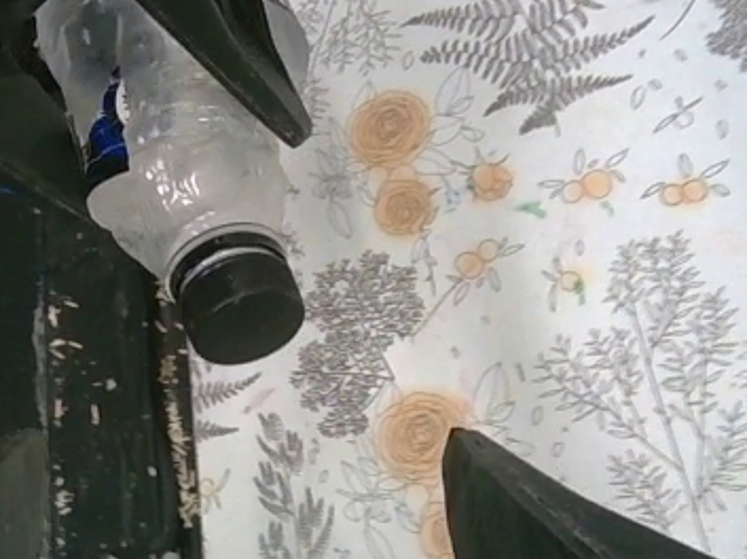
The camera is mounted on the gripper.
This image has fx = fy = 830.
In terms of horizontal position, is the gripper to the right of the bottle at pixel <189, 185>? True or false?
True.
Hey, if I nudge the gripper 0.2 m forward, are the fingertips going to end up short of the bottle? True or false?
False.
With respect to the bottle, does the black cap at pixel <240, 301> appear down or up in the frame?
Down.
